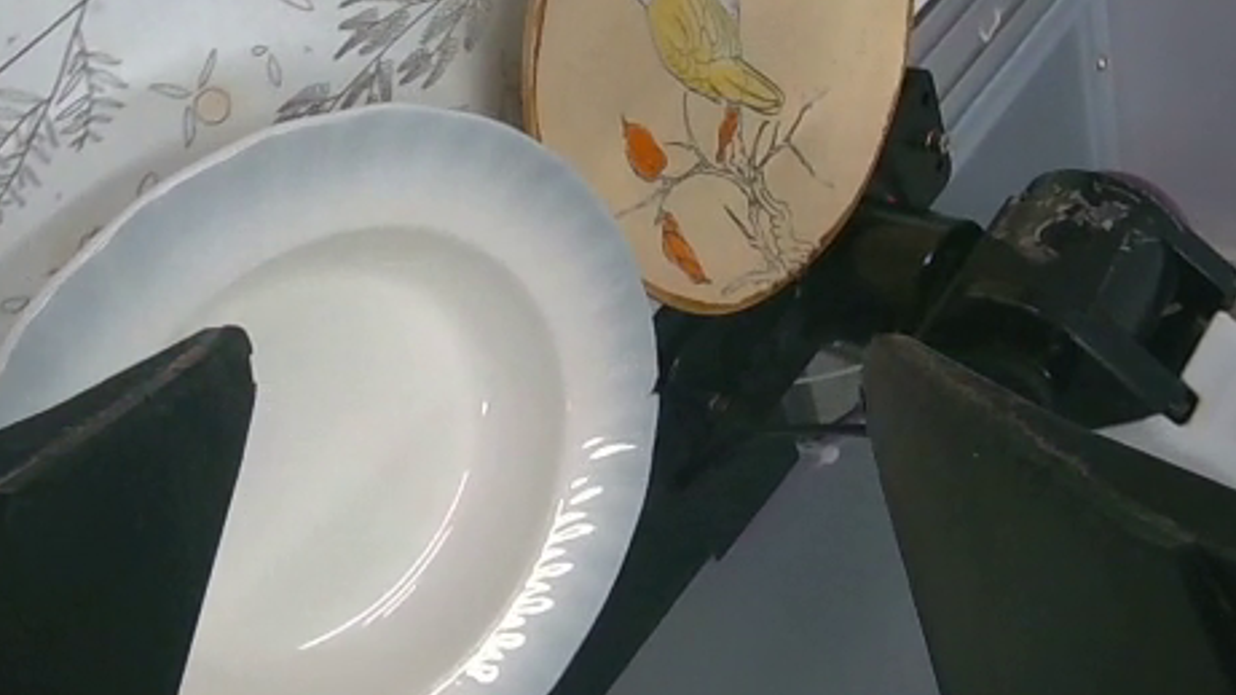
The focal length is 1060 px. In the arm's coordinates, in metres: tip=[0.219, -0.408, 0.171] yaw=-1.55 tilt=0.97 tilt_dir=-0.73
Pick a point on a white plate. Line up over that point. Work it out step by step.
White plate: pixel (320, 462)
Where the gripper would land: (202, 230)
Gap right in the image ≈ 0.043 m
Gap up in the image ≈ -0.079 m
Image right, in the arm's axes = (cos(yaw), sin(yaw)) = (cos(-1.55), sin(-1.55)) = (0.021, -1.000)
Image up, in the arm's axes = (-sin(yaw), cos(yaw)) = (1.000, 0.021)
Move = gap right · image right + gap up · image up = 0.043 · (0.021, -1.000) + (-0.079) · (1.000, 0.021) = (-0.078, -0.045) m
Goal = tip + move = (0.219, -0.408) + (-0.078, -0.045) = (0.141, -0.453) m
Length of the move = √((-0.078)² + (-0.045)²) = 0.090 m
Lined up already (within 0.02 m)? 0.090 ≥ 0.02, so no
